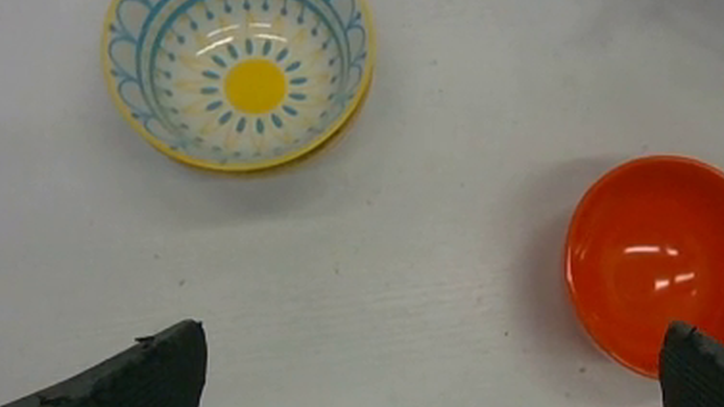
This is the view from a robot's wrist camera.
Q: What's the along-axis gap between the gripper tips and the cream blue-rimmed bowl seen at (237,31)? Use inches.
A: 10.3 in.
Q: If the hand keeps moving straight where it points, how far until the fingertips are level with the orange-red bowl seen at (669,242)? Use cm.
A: 18.7 cm.
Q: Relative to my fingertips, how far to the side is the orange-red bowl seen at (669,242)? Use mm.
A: Right by 118 mm.
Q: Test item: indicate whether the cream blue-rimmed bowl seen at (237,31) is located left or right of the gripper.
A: Left.
